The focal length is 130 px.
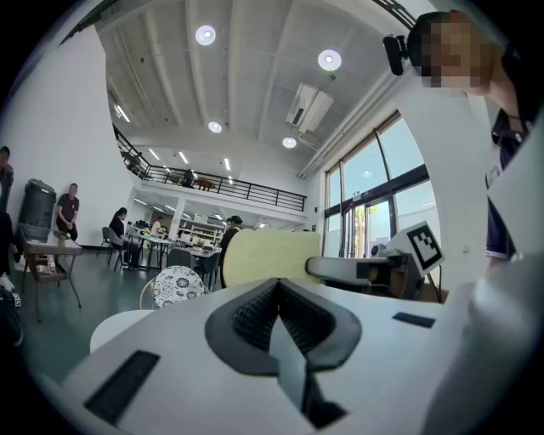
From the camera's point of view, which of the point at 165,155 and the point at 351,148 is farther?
the point at 165,155

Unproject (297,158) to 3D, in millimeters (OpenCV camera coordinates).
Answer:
(1128, -2775, 5731)

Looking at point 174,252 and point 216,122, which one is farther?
point 216,122

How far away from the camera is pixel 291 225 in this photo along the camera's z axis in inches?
234.66

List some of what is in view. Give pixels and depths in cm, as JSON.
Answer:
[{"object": "bread", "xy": [270, 257], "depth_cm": 18.0}]

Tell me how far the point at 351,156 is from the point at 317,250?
15.704 feet

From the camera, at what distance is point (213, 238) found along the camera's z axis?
15.512 ft

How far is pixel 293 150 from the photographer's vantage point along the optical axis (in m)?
5.38

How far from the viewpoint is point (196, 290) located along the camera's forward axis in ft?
2.85

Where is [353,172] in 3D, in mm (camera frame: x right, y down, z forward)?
(2537, -1425, 3579)

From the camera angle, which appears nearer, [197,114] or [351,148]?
[351,148]

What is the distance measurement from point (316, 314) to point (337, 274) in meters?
0.10

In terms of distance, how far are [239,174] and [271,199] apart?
1891 millimetres

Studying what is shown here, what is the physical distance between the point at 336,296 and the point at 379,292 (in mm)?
121

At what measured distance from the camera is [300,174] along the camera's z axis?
569.1 cm

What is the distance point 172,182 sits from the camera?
4605 mm

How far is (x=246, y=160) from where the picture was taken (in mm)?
5167

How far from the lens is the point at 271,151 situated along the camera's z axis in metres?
5.45
